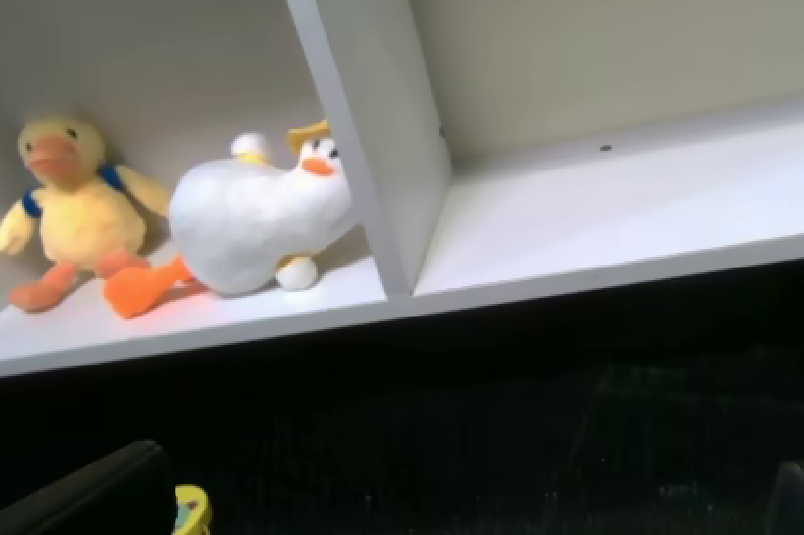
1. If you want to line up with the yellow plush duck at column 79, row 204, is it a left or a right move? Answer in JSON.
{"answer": "left"}
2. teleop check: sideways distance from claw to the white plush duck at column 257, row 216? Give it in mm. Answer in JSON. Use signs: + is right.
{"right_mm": -122}
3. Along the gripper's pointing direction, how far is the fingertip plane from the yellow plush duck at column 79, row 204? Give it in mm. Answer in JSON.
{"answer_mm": 318}
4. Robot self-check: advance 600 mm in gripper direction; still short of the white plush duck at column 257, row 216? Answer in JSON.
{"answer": false}
